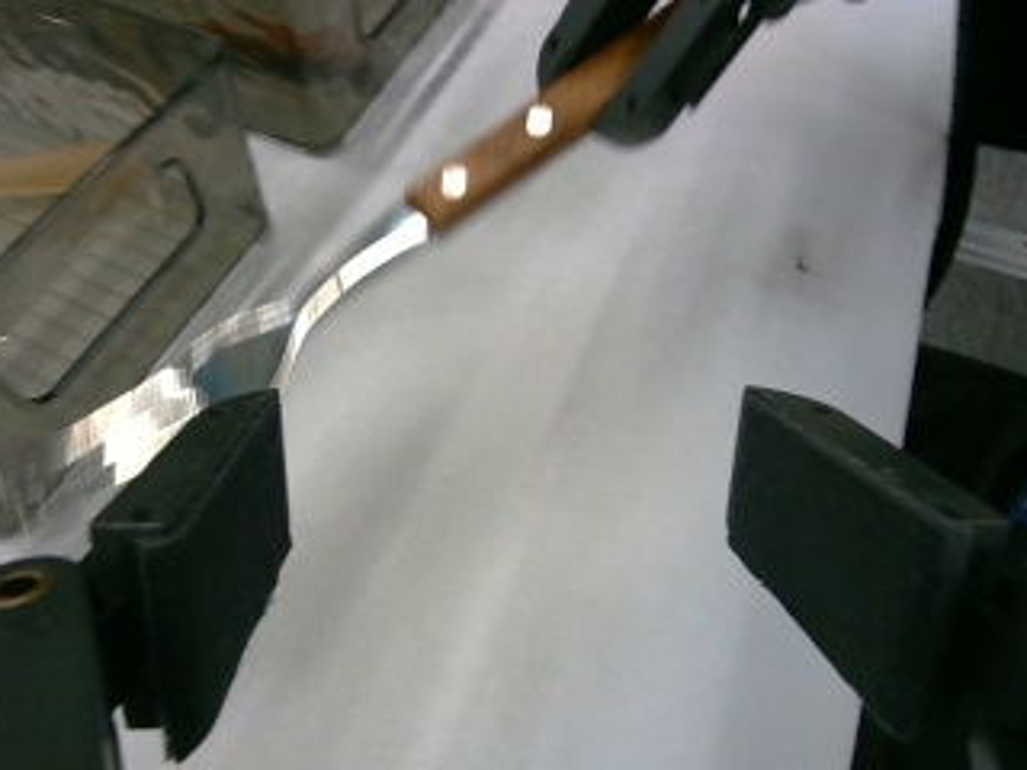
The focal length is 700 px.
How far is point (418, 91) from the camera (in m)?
0.318
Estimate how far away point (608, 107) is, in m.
0.164
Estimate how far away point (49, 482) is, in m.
0.215
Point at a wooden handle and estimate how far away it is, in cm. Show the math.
Location: (556, 120)
Opposite edges: (536, 98), (570, 144)
Size in pixels = sqrt((570 - 536)^2 + (144 - 98)^2) = 57 px
Physical size: about 1.4 cm
Distance from the camera = focal length * physical size / size in pixels = 700 * 1.4 / 57 = 17.2 cm
